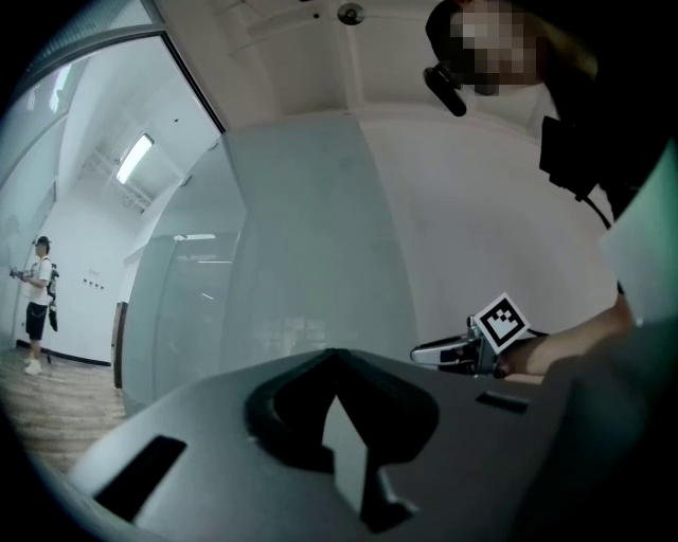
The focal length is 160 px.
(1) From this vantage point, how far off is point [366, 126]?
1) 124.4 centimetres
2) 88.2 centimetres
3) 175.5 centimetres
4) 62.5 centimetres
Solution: 2
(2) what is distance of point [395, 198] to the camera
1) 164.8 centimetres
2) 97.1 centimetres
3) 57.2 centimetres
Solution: 3
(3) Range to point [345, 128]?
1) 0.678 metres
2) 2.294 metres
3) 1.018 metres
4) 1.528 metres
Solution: 1
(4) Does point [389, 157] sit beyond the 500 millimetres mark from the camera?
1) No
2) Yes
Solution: 2
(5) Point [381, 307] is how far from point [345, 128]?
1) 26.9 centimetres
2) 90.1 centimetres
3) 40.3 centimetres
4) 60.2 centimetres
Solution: 2
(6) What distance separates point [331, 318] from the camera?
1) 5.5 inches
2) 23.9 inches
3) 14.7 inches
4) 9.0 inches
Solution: 3
